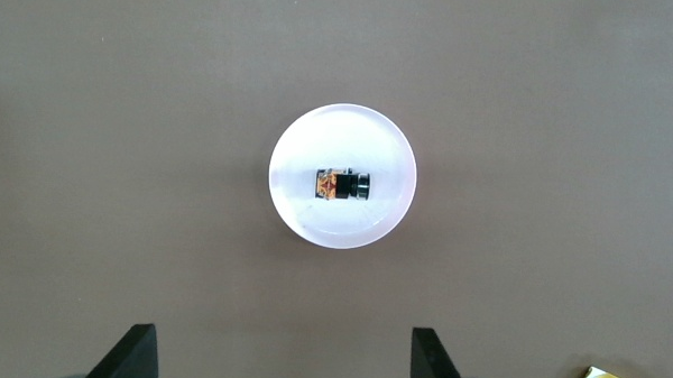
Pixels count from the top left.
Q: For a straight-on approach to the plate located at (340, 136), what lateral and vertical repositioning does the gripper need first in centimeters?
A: 4.5 centimetres right and 7.0 centimetres up
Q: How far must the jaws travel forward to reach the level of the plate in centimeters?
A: approximately 39.8 centimetres
